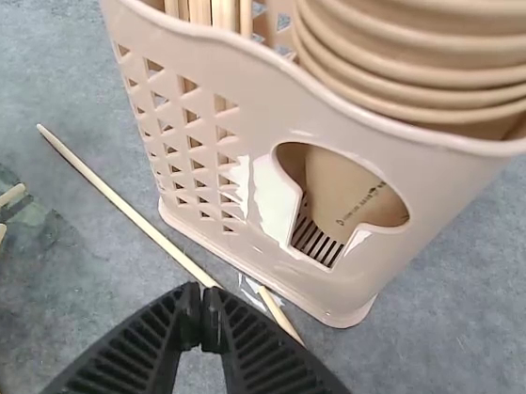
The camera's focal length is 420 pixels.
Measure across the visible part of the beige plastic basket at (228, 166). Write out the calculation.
Actual size ~ 13.1 cm
Opposite edges: (114, 46), (433, 236)
Apparent size = sqrt((433 - 114)**2 + (236 - 46)**2) = 371 px
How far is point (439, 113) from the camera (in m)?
0.103
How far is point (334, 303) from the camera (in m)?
0.220
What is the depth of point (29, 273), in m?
0.255
